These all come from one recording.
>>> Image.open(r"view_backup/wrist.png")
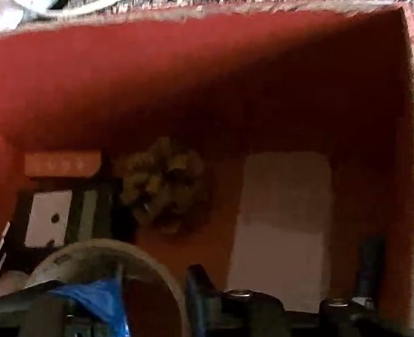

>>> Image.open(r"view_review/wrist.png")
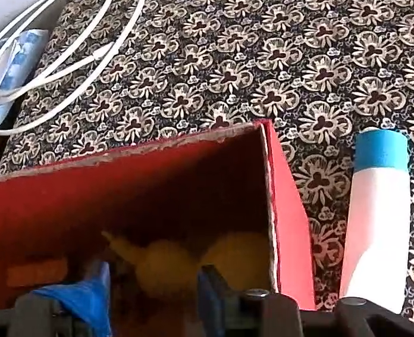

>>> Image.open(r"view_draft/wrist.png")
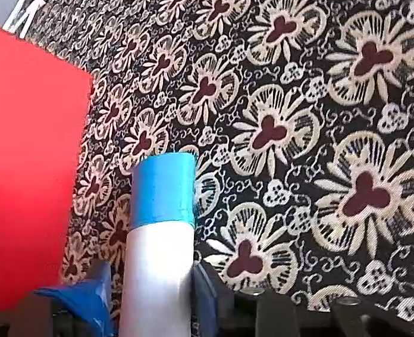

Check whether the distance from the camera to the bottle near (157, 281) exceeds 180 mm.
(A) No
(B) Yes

A

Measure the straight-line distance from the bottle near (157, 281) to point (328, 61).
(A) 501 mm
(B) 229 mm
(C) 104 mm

C

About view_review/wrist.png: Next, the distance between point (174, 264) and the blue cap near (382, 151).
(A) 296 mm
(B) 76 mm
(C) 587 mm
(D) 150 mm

D

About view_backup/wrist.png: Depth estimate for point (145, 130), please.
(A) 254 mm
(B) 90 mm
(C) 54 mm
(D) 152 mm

A

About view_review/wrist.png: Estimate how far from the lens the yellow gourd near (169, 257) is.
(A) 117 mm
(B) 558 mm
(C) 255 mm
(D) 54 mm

C

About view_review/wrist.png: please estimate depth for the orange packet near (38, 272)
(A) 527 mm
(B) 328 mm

B

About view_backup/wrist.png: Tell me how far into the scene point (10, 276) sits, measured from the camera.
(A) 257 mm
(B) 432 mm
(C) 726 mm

A

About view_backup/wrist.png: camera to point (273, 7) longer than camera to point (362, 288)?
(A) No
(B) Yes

A

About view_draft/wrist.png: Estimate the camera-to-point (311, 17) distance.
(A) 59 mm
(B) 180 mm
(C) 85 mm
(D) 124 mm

B

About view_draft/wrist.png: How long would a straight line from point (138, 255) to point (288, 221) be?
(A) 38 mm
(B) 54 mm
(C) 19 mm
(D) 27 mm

B

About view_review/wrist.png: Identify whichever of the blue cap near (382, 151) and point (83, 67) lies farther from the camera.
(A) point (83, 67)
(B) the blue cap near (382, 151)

A

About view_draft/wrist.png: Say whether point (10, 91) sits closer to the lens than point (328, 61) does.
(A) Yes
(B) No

B

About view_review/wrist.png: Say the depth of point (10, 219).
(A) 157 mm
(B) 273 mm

B

